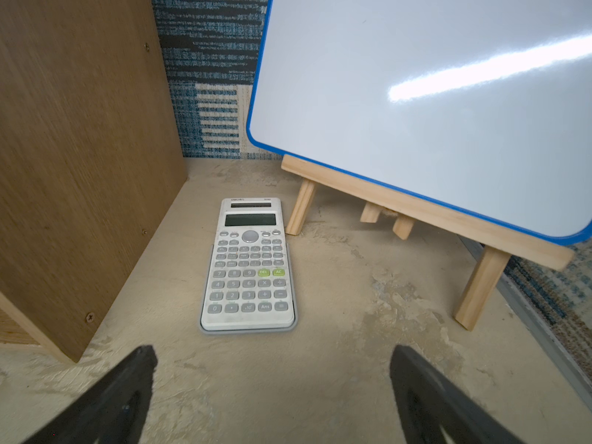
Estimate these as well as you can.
The z-distance from the camera to the whiteboard at (441, 97) is 20 cm.
In the comparison between pixel (339, 285) and pixel (511, 113), the closer to the camera is pixel (511, 113).
Seen from the camera, the calculator at (249, 269) lies at a depth of 24 cm.
Along the optical axis, pixel (434, 22) is offset behind pixel (83, 54) by 3 cm.
In camera coordinates, pixel (251, 430) has a depth of 16 cm.
